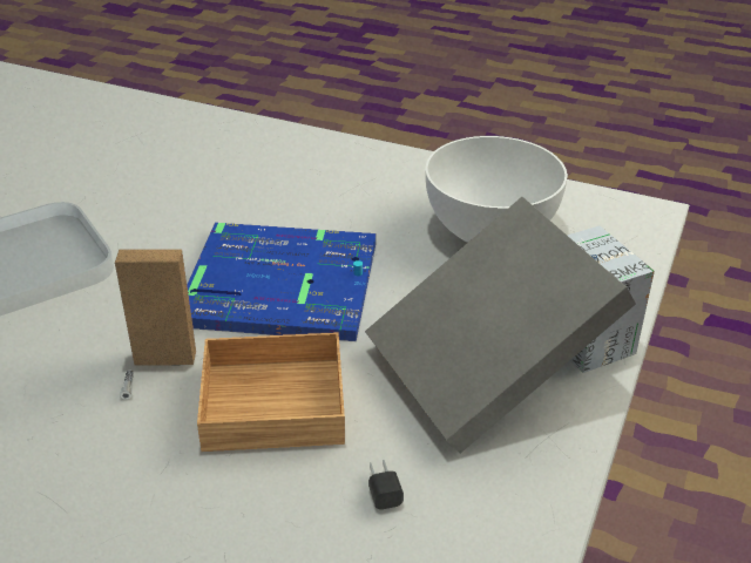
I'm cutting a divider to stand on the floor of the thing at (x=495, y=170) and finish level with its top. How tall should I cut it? about 0.089 metres
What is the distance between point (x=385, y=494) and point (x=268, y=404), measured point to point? about 0.177 metres
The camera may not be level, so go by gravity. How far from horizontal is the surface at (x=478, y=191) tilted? about 49 deg
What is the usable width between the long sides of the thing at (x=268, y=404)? about 0.118 metres
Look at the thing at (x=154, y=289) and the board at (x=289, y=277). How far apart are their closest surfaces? about 0.037 metres
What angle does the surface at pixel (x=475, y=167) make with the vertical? about 20 deg
